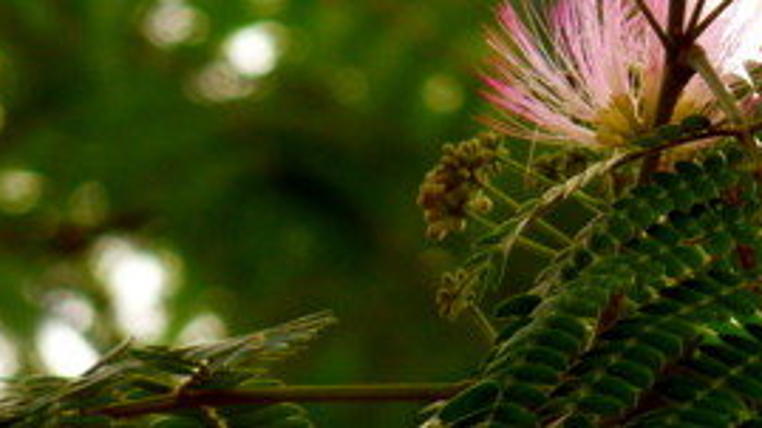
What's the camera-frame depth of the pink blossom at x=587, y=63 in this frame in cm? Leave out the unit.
66.2
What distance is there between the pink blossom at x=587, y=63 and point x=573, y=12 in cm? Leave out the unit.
1.7
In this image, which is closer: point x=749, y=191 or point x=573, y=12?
point x=749, y=191
